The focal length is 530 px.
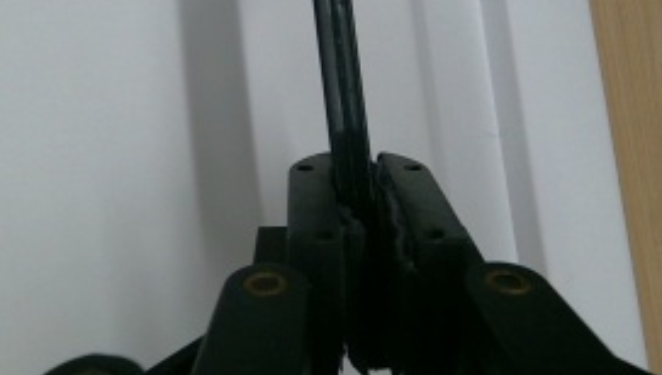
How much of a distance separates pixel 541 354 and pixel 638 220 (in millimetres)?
349

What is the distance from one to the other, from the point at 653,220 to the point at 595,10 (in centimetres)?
14.7

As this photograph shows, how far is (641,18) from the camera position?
377 mm

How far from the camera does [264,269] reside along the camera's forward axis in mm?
75

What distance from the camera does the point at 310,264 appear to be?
0.258ft

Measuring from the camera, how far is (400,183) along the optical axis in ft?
0.312

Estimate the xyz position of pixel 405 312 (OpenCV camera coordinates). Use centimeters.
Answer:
(1.1, 1.8, 7.8)

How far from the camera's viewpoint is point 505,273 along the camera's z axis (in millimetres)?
75

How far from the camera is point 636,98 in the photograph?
1.211ft

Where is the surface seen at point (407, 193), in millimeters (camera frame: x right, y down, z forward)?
(13, 1, 92)

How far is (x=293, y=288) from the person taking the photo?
0.071m

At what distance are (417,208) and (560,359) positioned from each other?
1.32 inches

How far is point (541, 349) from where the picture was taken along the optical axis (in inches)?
2.42

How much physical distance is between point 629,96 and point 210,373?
387 millimetres

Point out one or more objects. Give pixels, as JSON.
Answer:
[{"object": "black handle", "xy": [339, 52]}]
